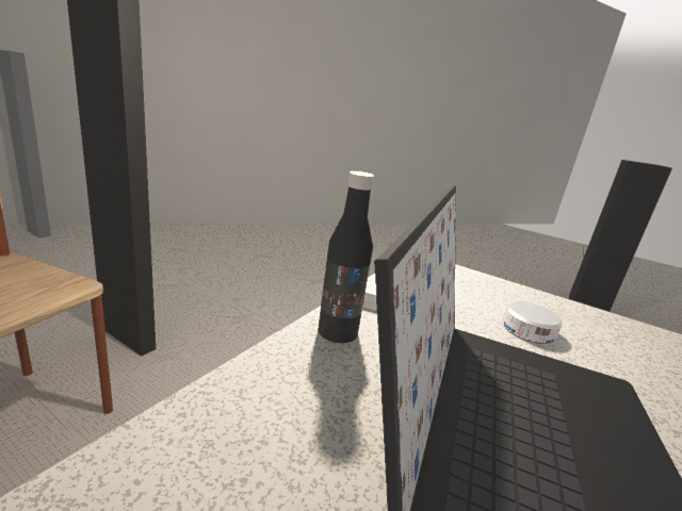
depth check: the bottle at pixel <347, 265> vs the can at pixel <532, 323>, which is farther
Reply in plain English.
The can is the more distant one.
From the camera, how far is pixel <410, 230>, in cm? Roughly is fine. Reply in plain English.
It's 27cm away.
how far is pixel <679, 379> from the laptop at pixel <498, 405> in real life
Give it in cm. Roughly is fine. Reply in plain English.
Estimated: 34cm.
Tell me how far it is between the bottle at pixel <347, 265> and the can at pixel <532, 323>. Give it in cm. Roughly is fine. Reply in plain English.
Around 32cm, point to point.
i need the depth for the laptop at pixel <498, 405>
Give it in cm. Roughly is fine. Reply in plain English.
Estimated at 43cm.
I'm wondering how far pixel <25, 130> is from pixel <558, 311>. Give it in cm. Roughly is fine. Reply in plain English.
Around 286cm, point to point.
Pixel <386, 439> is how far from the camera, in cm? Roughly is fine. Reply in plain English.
I'd say 24cm.
